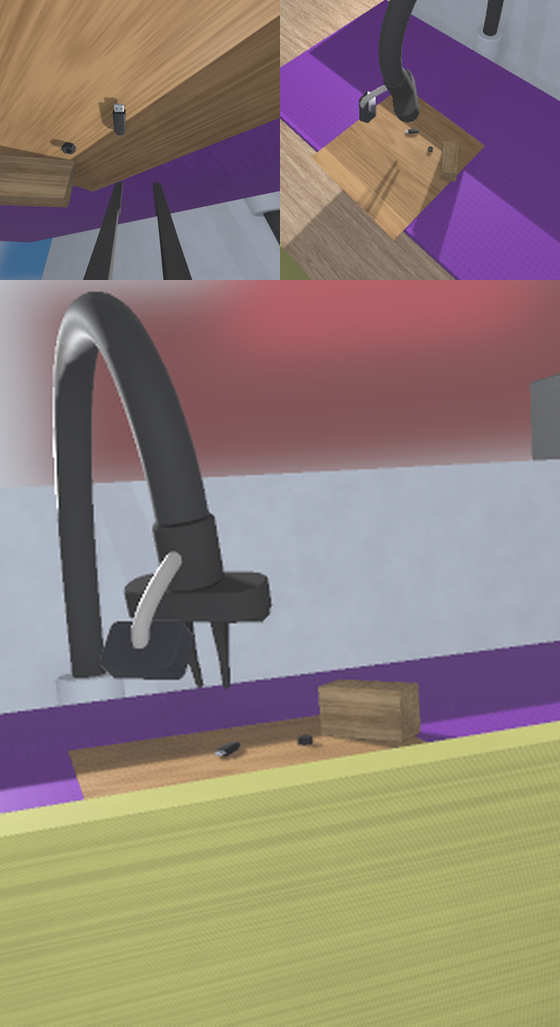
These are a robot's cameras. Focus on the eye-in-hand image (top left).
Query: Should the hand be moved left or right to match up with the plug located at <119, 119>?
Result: To center on the plug located at <119, 119>, the arm must translate left.
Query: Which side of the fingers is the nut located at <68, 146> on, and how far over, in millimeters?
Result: Centering the tool tip on the nut located at <68, 146> calls for a sideways translation of 75 millimeters left.
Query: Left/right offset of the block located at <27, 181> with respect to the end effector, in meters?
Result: The sideways correction needed to align the end effector with the block located at <27, 181> is 0.122 meters left.
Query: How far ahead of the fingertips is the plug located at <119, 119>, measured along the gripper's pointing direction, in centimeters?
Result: The forward distance from the fingertips along the approach axis to the plug located at <119, 119> is 4.5 centimeters.
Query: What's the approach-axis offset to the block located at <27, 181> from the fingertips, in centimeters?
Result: Depth-wise, along the approach, the block located at <27, 181> lies in front of the fingers by 3.5 centimeters.
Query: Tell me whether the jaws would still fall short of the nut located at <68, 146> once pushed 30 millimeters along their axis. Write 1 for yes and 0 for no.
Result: 1
